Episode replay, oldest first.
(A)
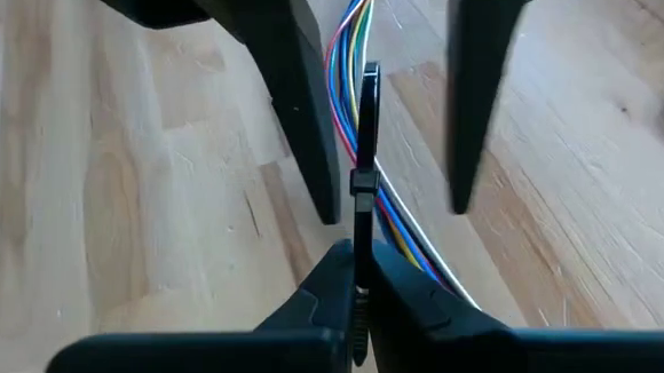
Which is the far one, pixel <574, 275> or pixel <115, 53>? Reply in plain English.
The more distant is pixel <115, 53>.

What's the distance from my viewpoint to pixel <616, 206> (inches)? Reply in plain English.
Around 7 in.

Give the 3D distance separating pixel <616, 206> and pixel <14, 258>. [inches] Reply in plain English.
About 11 in, straight-line.

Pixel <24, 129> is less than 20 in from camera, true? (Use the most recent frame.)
yes

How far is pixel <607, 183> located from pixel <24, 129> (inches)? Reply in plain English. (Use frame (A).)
The distance is about 12 in.

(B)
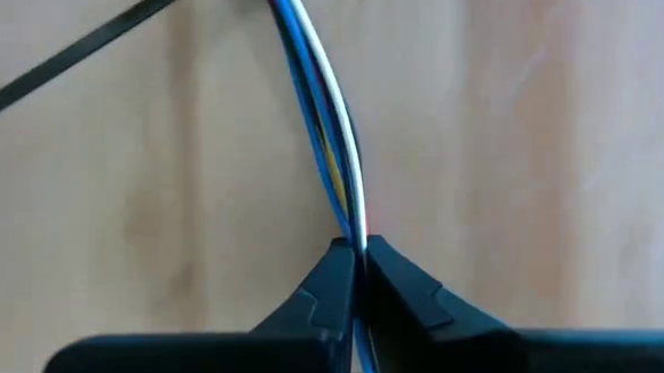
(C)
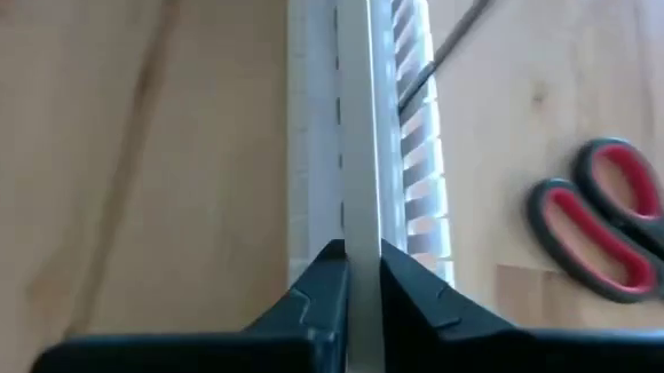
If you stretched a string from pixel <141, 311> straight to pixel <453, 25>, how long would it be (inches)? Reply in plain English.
About 8 in apart.

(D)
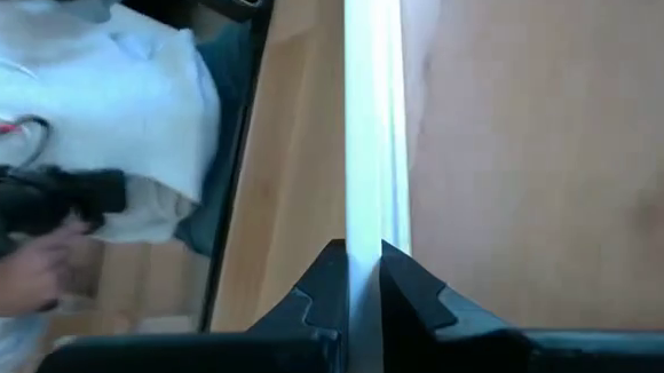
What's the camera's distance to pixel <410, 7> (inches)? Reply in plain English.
Pixel <410, 7> sits about 6 in away.

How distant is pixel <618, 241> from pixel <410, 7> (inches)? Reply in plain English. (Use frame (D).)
I get 5 in.

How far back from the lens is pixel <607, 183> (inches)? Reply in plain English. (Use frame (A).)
Close to 7 in.

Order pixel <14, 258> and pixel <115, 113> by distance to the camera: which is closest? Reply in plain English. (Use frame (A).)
It's pixel <14, 258>.

